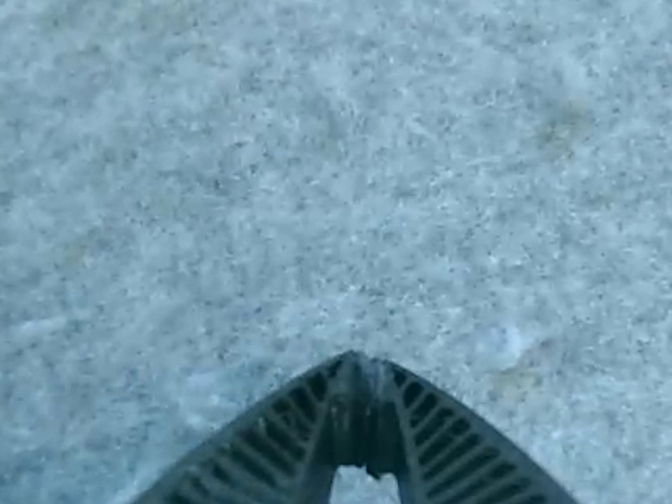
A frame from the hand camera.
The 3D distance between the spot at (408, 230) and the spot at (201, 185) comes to two inches.
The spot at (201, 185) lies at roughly seven inches from the camera.
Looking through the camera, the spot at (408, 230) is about six inches away.
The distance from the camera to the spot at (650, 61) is seven inches.
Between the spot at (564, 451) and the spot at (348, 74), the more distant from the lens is the spot at (348, 74).
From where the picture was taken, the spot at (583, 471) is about six inches away.
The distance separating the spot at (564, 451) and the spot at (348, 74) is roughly four inches.
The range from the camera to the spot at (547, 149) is six inches.
